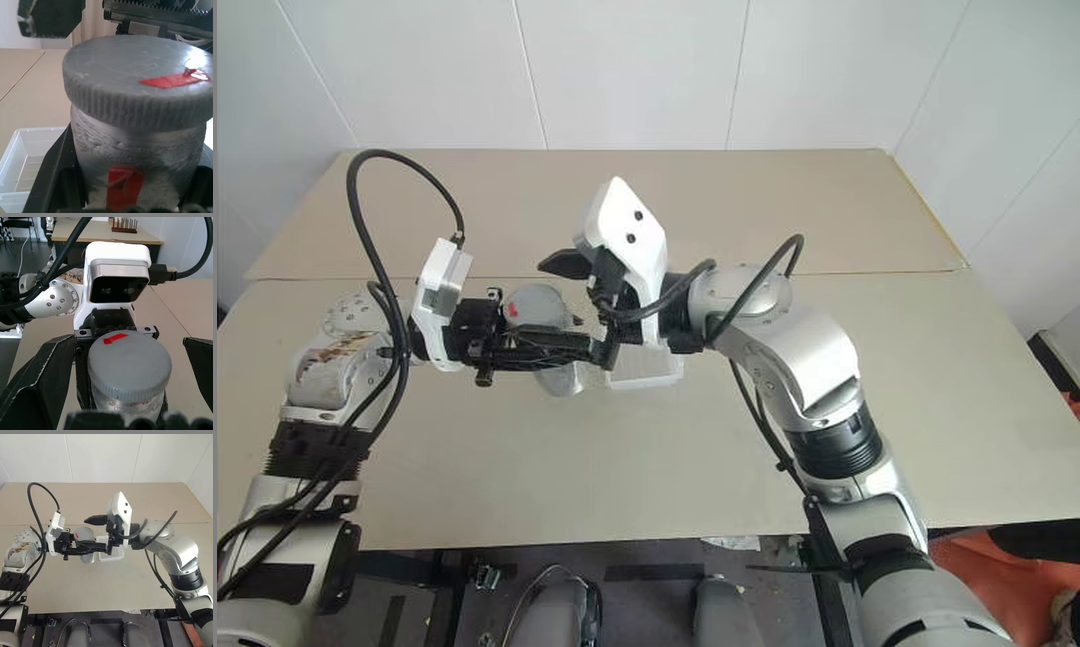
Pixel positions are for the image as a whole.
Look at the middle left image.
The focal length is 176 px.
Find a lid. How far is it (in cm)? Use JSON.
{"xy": [129, 364], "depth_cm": 9.1}
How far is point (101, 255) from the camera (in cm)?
11.3
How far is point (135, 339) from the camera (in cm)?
10.8
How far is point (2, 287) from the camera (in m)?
0.213
